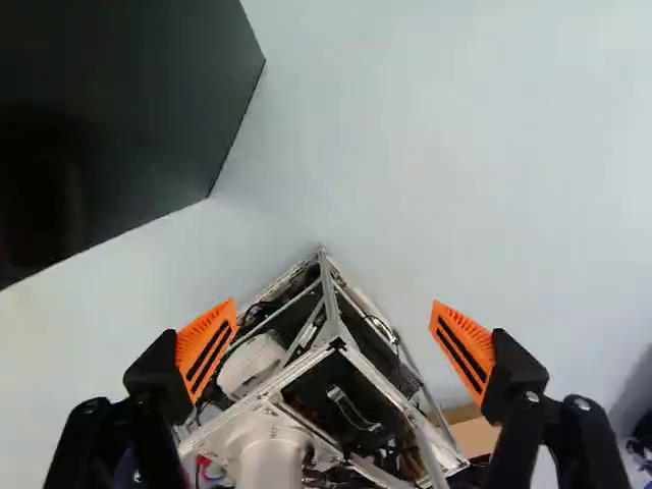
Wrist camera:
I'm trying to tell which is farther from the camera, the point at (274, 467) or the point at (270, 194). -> point at (270, 194)
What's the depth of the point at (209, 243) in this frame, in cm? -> 87.0
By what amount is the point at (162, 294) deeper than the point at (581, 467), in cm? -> 83.7
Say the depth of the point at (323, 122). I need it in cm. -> 77.8
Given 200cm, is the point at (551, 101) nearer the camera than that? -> Yes
